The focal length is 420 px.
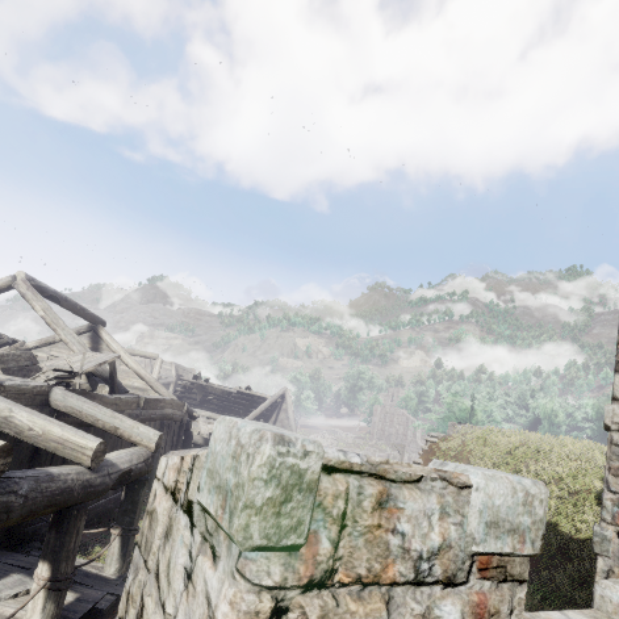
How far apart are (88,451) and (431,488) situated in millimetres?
6225

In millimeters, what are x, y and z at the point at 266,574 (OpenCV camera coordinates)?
(-116, 726, 1086)

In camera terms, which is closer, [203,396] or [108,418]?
[108,418]

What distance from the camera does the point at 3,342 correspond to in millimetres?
17270

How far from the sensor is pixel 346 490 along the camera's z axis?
4.06 feet

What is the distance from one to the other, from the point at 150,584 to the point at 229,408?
3221 cm

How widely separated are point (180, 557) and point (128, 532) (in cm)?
791

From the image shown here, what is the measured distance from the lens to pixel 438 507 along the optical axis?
1406mm

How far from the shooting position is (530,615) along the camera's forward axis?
3.03 m

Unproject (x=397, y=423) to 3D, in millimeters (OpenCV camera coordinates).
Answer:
(13708, 18020, 63025)

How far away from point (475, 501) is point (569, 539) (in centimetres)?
943

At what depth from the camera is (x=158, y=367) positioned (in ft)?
90.7

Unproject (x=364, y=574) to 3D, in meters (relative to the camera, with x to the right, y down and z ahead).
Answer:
(0.17, 0.83, 1.23)

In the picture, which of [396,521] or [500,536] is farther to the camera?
[500,536]

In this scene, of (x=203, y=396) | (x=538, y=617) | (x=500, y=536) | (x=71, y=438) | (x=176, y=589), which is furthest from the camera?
(x=203, y=396)

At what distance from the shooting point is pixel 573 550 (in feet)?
26.6

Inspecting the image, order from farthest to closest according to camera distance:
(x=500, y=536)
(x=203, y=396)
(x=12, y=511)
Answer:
(x=203, y=396), (x=12, y=511), (x=500, y=536)

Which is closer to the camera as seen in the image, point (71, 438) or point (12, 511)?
point (12, 511)

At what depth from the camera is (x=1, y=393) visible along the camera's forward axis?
292 inches

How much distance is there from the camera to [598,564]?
4.10 metres

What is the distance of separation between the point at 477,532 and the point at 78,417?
29.3 ft

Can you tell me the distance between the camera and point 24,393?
26.0ft

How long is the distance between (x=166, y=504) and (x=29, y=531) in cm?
908
